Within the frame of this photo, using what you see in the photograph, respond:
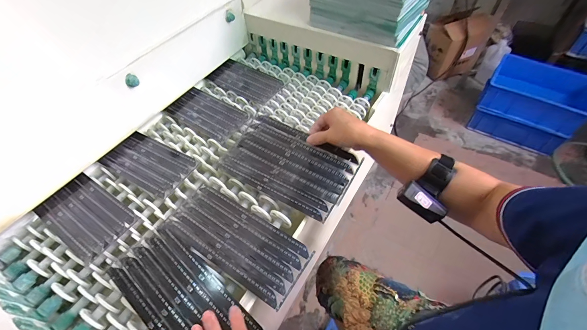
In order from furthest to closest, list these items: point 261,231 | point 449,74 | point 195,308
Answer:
point 449,74, point 261,231, point 195,308

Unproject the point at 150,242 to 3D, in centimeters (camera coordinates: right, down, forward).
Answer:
(-21.2, 11.5, 41.5)

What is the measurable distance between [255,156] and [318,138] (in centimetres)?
12.7

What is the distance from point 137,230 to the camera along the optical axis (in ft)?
1.538

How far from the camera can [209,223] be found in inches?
18.01

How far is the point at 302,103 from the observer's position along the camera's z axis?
648mm

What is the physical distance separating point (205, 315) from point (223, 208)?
0.163m

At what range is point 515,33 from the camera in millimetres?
1714

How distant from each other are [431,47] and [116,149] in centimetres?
195.6

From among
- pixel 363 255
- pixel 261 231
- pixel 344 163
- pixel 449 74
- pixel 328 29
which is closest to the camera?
pixel 261 231

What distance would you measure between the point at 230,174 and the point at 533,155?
1.820 metres

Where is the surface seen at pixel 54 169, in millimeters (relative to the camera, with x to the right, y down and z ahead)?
(-450, 9, 528)

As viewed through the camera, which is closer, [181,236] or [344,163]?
[181,236]

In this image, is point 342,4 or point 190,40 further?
point 190,40

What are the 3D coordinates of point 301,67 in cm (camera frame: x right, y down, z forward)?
(2.1, -26.0, 74.5)

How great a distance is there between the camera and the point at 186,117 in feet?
2.064

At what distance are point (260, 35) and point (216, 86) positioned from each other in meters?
0.188

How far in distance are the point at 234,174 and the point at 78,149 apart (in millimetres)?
330

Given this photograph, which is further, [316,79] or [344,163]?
[316,79]

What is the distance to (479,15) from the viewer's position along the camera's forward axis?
5.526 feet

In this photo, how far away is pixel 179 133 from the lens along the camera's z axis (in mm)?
615

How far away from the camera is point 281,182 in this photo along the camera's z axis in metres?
0.499

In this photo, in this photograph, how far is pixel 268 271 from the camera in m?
0.405
